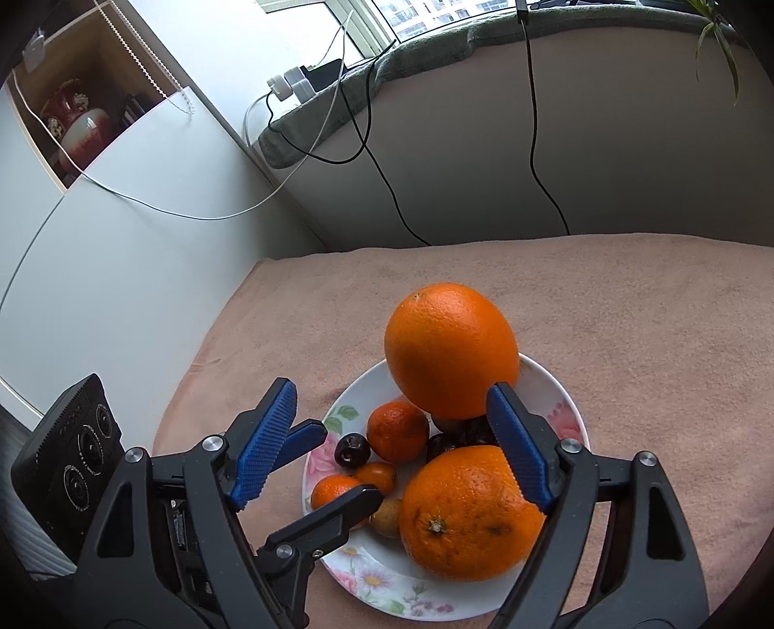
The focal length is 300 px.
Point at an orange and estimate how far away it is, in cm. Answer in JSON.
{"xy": [450, 343], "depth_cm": 12.9}
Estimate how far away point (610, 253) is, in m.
0.193
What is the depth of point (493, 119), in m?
0.278
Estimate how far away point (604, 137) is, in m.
0.224
